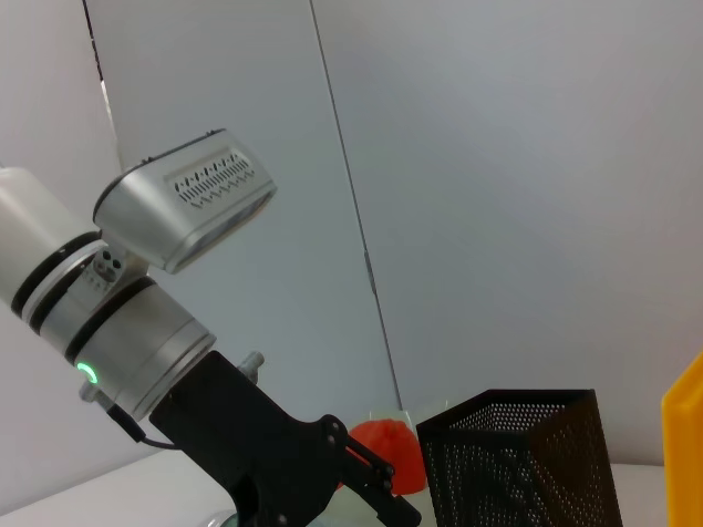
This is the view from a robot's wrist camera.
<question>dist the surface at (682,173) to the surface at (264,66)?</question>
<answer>~46.6cm</answer>
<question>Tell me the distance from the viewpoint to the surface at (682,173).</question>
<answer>~48.4cm</answer>
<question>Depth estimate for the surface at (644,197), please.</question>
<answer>~50.5cm</answer>
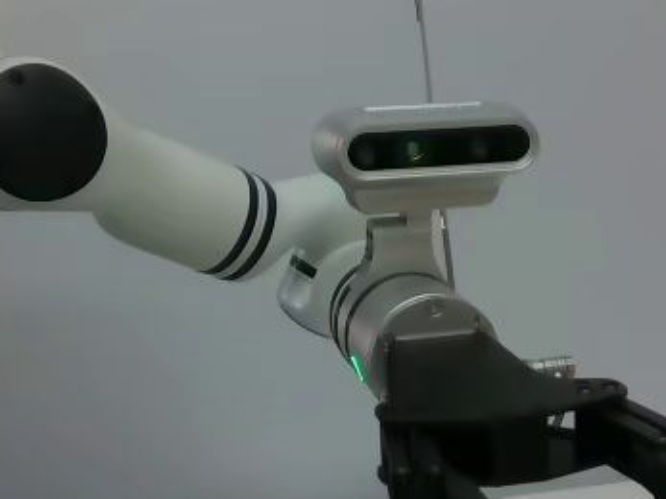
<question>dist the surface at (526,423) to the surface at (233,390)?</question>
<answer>~48.0cm</answer>
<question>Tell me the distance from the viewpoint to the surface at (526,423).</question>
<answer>~45.2cm</answer>
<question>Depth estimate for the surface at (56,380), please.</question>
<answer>~88.9cm</answer>
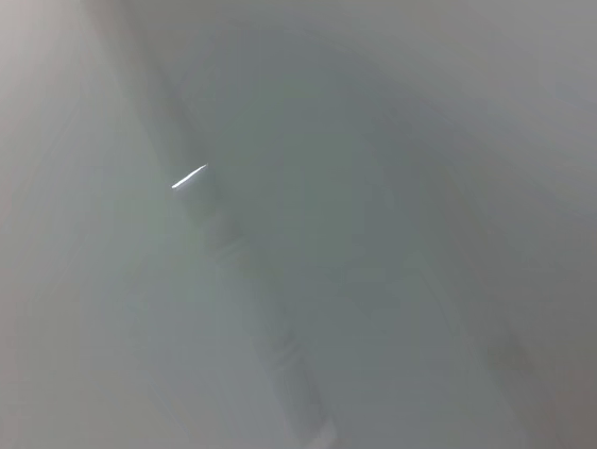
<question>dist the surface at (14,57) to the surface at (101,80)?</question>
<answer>~12.4cm</answer>
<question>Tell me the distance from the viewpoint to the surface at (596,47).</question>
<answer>~47.7cm</answer>
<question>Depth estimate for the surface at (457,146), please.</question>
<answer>~57.0cm</answer>
